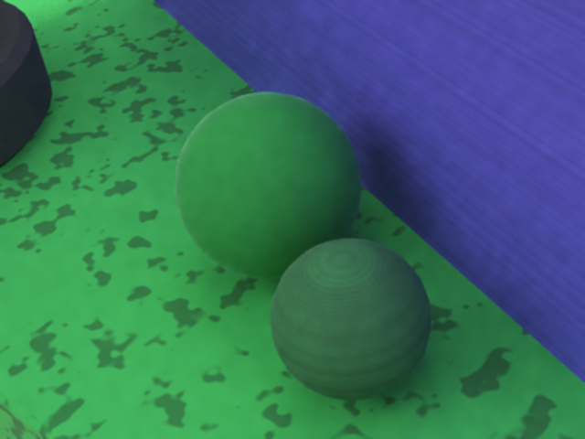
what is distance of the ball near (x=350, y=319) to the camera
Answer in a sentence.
The depth at the ball near (x=350, y=319) is 0.255m.
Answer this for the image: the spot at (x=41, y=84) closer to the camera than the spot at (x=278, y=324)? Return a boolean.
False
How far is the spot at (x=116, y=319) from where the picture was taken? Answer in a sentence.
The estimated depth of the spot at (x=116, y=319) from the camera is 0.322m.
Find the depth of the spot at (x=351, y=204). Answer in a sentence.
The estimated depth of the spot at (x=351, y=204) from the camera is 0.304m.
